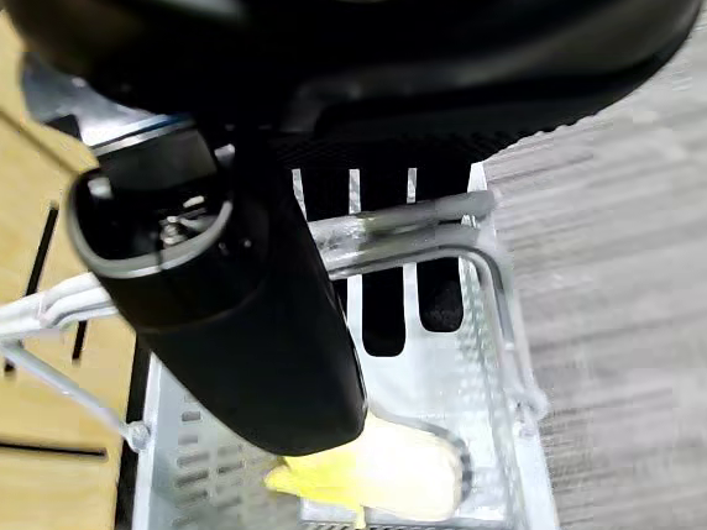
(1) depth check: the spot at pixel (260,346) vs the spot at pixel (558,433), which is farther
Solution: The spot at pixel (558,433).
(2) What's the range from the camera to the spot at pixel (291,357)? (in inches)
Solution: 2.6 in.
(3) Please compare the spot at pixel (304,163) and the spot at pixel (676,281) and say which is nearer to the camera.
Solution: The spot at pixel (304,163).
